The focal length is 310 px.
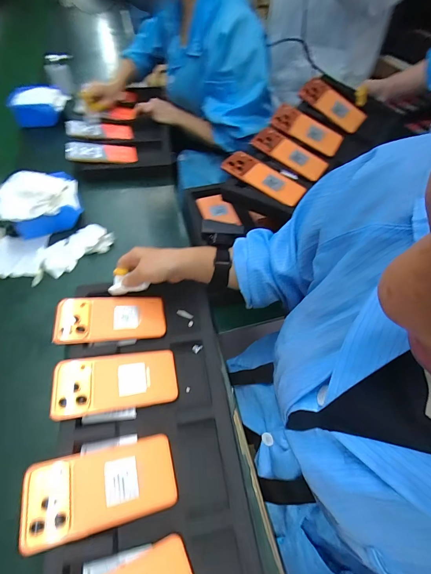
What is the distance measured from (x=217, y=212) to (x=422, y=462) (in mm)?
645

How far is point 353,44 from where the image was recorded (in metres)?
0.843

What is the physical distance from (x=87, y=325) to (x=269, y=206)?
0.363 metres

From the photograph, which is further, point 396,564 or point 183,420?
point 183,420

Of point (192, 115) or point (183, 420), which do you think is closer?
point (183, 420)

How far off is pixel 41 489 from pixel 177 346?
0.234 metres

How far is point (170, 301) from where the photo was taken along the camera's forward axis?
0.535 meters

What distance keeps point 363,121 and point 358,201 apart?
2.048 ft

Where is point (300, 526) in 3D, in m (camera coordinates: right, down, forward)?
(0.116, 0.328, 0.418)

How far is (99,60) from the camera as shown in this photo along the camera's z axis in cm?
129.2

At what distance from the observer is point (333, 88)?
74.7cm

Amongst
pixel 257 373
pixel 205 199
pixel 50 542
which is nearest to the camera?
pixel 50 542

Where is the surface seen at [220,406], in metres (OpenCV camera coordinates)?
(0.007, 0.164, 0.417)

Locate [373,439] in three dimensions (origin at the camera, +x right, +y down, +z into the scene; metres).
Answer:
(0.120, 0.117, 0.233)

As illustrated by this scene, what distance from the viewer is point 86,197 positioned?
2.338ft

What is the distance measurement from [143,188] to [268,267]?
0.449 m

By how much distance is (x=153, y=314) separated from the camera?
0.509 m

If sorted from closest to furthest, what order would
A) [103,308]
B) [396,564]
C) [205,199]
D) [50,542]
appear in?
[396,564] < [50,542] < [103,308] < [205,199]

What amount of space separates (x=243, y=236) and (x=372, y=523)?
14.47 inches

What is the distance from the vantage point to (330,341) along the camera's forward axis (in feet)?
0.920

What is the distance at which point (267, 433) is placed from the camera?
1.495ft

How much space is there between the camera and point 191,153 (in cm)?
99.7

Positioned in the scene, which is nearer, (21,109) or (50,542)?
(50,542)
